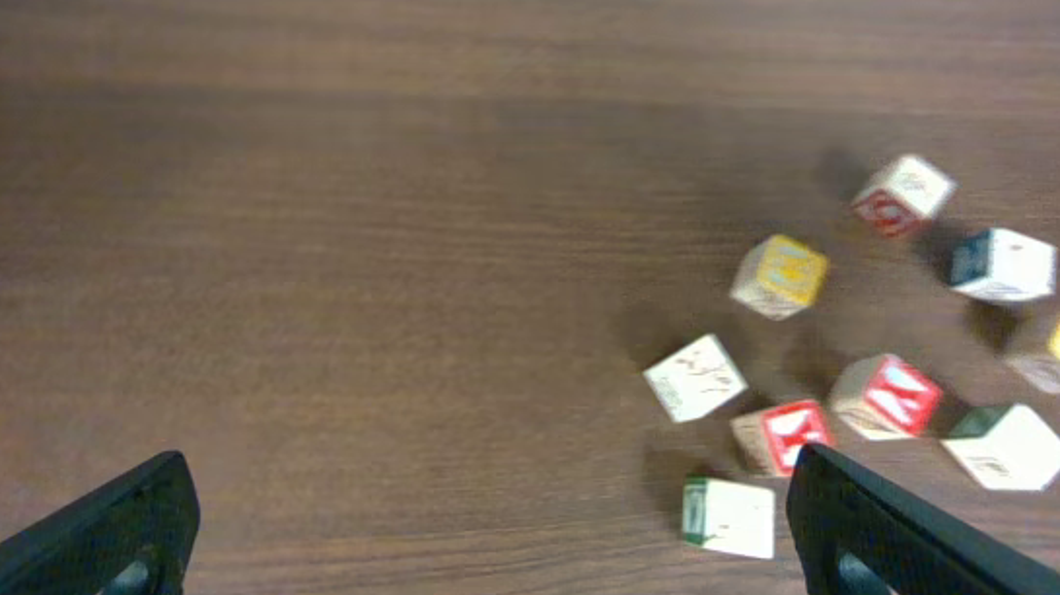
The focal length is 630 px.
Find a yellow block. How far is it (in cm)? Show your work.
Location: (792, 269)
Endpoints: (763, 256), (822, 285)
Apparent size = √((822 − 763)² + (285 − 256)²) = 66 px
Actual size ≈ 3.3 cm
Distance = focal length × actual size / apparent size = 630 × 3.3 / 66 = 31.5 cm
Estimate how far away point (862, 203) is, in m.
0.370
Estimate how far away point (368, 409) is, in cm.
31.6
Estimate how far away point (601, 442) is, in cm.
32.0
